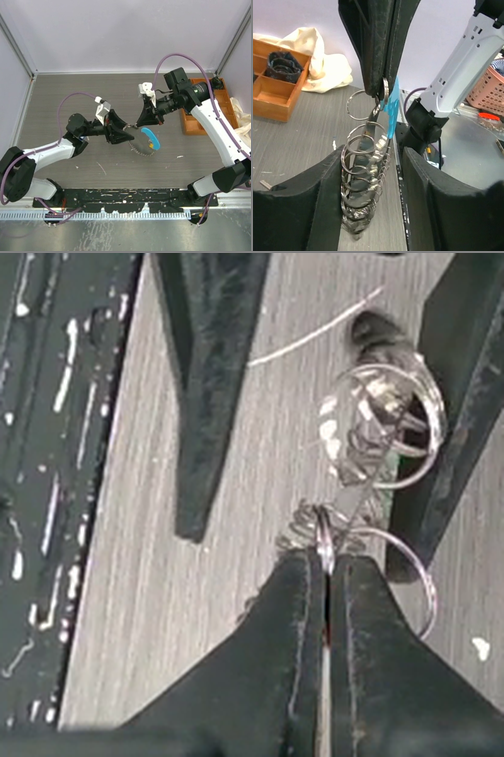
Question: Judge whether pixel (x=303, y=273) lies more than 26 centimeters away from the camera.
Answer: Yes

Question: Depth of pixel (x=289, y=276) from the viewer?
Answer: 48.1 centimeters

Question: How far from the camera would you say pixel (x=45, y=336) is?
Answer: 50.1 centimeters

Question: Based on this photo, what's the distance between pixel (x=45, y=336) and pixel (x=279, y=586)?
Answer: 40.2 centimeters

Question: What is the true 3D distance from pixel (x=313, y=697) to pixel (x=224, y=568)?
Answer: 36.5 centimeters

